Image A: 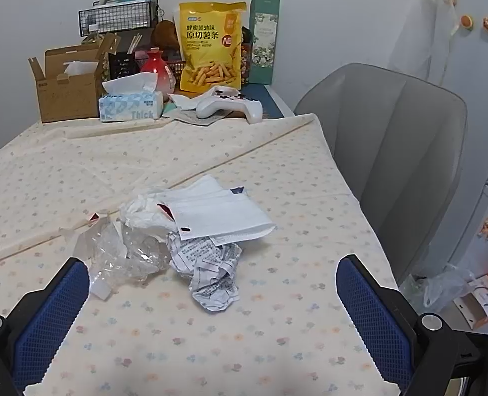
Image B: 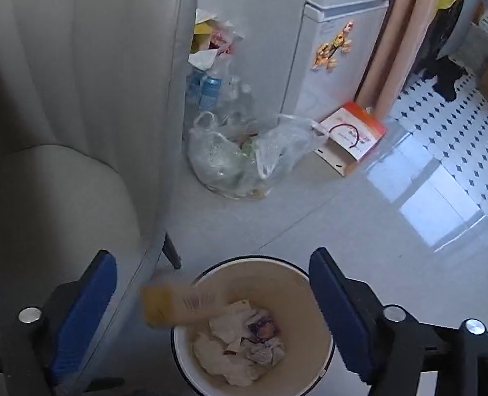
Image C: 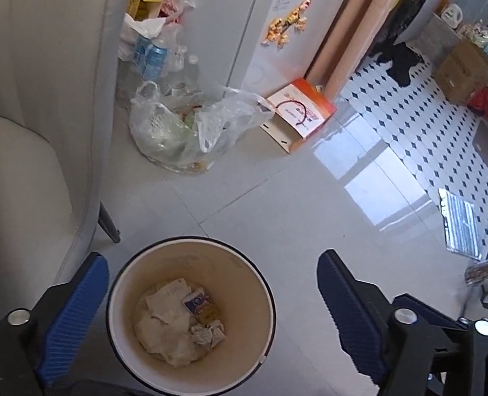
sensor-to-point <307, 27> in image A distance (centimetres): 99.2
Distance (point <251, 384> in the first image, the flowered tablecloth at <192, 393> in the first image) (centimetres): 4.6
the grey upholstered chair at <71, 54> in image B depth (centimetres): 36.3
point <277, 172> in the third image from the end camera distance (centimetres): 49.0
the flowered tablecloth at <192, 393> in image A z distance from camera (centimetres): 19.7
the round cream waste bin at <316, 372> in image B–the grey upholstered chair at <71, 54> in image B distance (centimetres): 59.1
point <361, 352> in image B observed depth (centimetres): 7.3
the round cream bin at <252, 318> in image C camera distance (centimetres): 48.6
